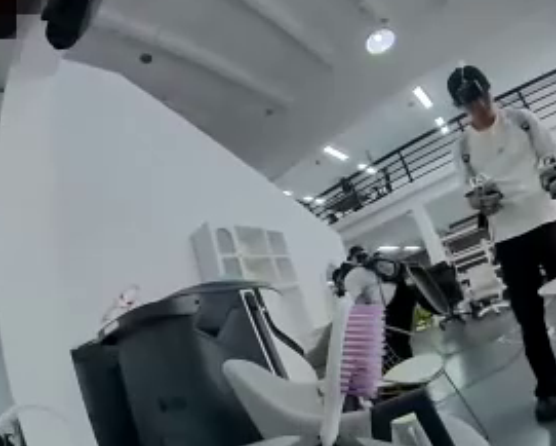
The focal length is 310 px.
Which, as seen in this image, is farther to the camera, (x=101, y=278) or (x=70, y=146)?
(x=70, y=146)

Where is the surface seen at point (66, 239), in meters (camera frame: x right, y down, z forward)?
(-1.398, 0.058, 1.936)

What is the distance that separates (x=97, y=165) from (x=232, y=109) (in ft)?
15.33

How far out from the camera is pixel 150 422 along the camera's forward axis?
3.031 ft

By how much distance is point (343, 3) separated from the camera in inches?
196.46

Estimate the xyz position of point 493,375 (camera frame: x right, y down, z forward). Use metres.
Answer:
(1.521, 1.037, 1.698)

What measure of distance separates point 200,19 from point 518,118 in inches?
204.01

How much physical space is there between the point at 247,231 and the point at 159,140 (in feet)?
4.09

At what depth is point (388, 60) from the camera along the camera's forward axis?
18.598 ft

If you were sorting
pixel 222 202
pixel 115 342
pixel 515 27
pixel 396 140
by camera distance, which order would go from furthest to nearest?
pixel 396 140
pixel 515 27
pixel 222 202
pixel 115 342

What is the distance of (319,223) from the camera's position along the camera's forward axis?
462.0 cm

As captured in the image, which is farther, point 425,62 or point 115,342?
point 425,62

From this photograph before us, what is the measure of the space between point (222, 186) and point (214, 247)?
1.05 metres

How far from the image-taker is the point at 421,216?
16.773ft

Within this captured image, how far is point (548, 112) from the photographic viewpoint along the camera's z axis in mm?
4039

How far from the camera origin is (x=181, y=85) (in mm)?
5759

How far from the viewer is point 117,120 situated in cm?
280.7

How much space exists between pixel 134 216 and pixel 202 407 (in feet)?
6.40

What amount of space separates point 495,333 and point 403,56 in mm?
5255

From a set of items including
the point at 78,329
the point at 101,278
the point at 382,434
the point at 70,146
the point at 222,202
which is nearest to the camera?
the point at 382,434

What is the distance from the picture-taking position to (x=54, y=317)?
102.6 centimetres

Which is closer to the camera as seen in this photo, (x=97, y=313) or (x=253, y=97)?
(x=97, y=313)

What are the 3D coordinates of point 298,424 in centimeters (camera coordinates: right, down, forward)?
(2.8, 36.2, 48.9)
